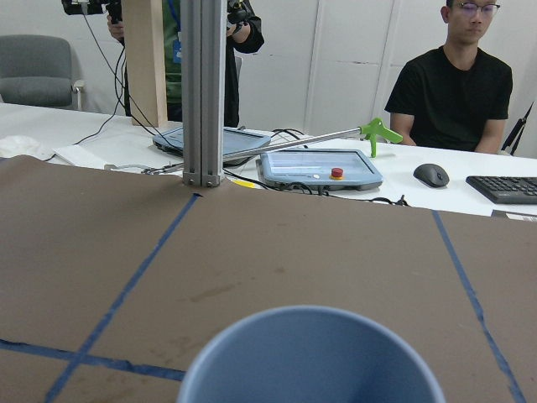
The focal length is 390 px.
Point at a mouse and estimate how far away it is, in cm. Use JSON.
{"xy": [431, 174], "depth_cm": 101.6}
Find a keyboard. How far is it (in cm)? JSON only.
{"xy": [502, 189], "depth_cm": 97.3}
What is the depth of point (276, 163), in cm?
100.3
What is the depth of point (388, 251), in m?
0.537
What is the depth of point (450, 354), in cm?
38.0
